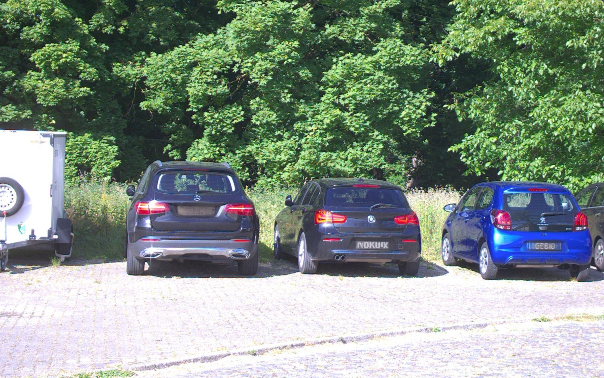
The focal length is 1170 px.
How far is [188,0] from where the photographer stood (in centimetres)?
3129

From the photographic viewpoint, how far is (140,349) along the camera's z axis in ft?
33.7

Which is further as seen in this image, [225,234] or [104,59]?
[104,59]

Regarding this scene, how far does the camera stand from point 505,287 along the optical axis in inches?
647

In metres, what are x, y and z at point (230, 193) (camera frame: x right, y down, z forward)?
(-0.97, 0.06, 16.01)

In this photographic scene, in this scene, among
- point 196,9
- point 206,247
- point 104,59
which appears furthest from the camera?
point 196,9

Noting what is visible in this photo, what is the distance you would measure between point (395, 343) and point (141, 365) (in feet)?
9.04

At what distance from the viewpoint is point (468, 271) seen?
18.7 meters

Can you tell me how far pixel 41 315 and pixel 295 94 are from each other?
17.3 m

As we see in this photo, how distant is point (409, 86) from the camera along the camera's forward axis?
29.6m

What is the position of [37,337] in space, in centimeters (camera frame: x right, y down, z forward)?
(-248, 138, 1097)

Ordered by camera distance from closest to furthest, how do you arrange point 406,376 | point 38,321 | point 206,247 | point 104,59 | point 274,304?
point 406,376 → point 38,321 → point 274,304 → point 206,247 → point 104,59

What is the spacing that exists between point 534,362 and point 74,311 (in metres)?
5.58

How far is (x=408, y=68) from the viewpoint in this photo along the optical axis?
2941 centimetres

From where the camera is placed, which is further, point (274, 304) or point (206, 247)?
point (206, 247)

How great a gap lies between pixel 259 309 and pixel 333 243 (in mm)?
3498

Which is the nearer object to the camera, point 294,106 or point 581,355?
point 581,355

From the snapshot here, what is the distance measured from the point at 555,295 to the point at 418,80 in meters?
16.5

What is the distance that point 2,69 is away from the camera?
28410 millimetres

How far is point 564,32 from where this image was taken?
1093 inches

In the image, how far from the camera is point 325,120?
29.8 metres

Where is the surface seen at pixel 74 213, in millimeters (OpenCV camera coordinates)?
(-3846, 413, 19807)

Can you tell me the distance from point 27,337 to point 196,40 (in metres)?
26.8
